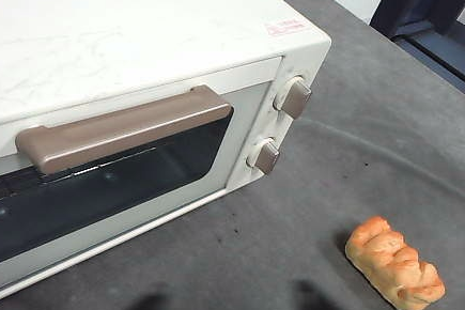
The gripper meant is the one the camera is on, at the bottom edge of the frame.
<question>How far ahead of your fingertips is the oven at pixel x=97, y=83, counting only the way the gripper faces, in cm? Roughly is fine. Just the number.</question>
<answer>18</answer>
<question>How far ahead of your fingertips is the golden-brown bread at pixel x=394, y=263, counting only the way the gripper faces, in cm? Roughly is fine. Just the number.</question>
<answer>33</answer>
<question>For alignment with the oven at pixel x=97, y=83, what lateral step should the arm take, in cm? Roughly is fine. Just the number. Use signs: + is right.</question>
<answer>-8</answer>
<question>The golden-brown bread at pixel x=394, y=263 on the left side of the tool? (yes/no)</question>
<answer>No</answer>
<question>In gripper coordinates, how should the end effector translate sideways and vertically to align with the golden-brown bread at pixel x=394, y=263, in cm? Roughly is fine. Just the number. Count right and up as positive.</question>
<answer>16, -18</answer>
